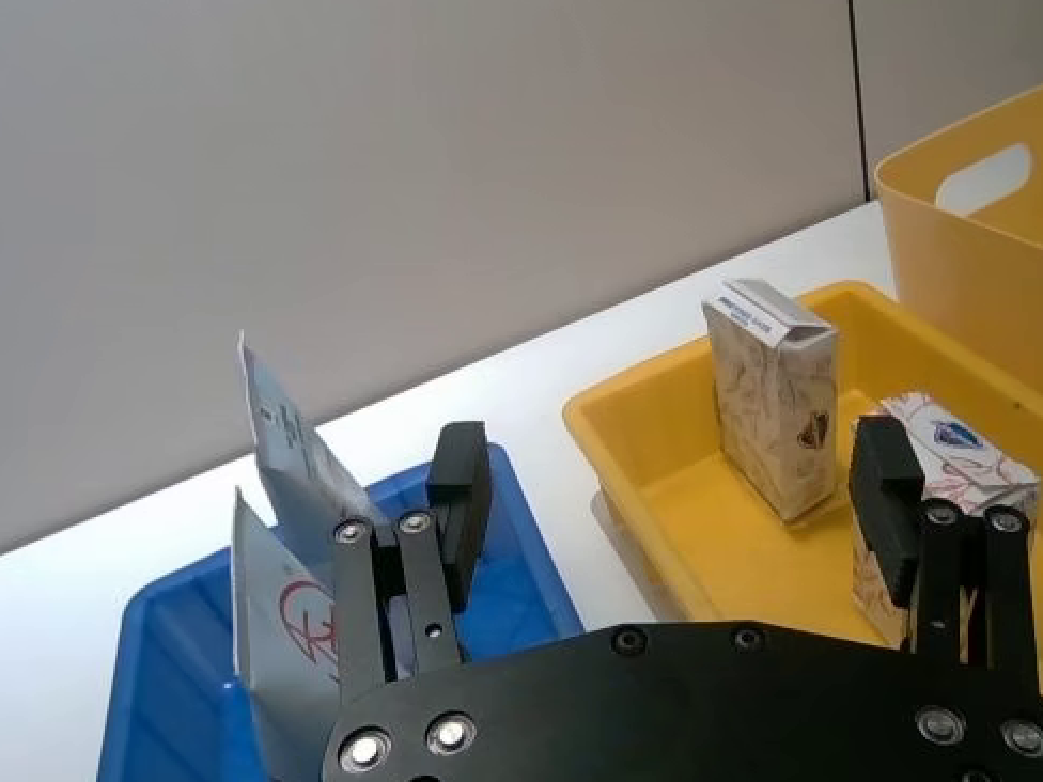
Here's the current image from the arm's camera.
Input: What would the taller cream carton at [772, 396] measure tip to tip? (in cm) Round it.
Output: Around 12 cm, longest side.
